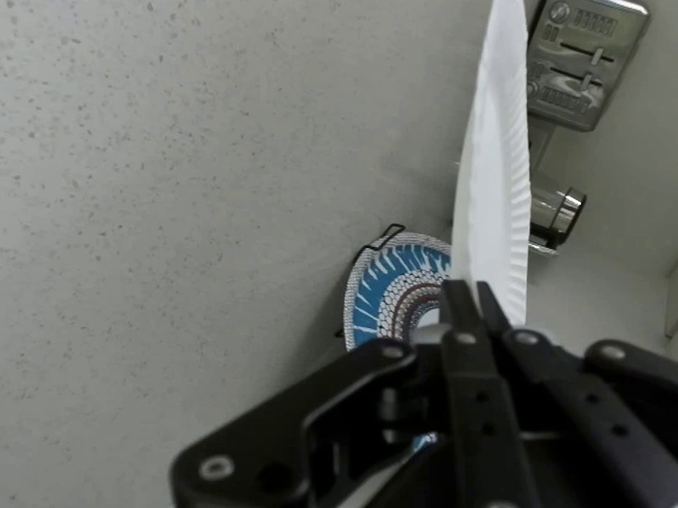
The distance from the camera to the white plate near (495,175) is 0.172 m.
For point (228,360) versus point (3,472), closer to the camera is point (3,472).
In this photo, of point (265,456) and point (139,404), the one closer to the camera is point (265,456).
